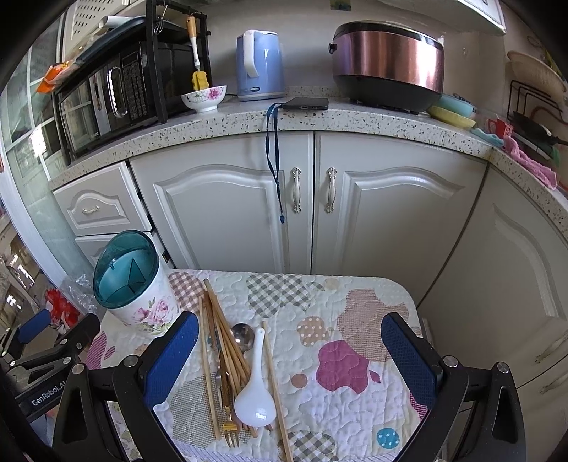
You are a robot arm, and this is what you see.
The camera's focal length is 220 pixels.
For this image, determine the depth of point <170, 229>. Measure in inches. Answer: 21.9 inches
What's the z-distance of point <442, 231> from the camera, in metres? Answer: 0.498 metres
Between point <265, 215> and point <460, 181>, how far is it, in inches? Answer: 19.4 inches
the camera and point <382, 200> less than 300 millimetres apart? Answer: No
